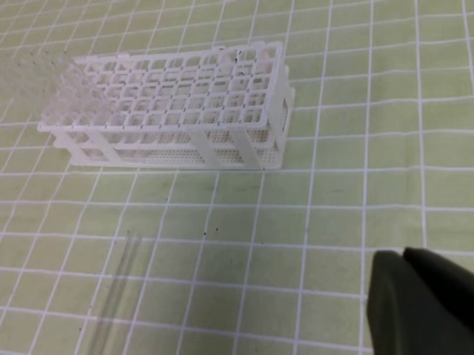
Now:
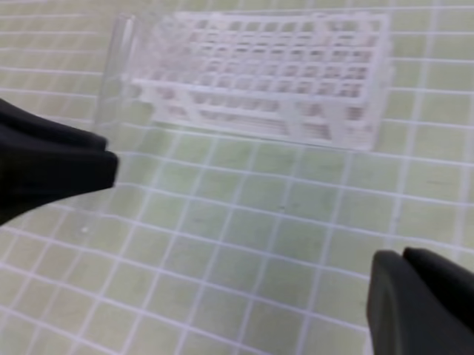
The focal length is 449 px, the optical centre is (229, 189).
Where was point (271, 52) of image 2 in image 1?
[179, 86]
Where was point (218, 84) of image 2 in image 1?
[130, 123]
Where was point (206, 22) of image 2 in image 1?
[114, 64]
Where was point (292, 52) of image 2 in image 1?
[198, 85]
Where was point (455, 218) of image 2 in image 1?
[361, 222]
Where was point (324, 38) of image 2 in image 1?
[226, 68]
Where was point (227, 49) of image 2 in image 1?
[137, 88]
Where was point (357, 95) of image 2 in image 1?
[259, 119]
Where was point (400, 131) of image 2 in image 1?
[305, 147]
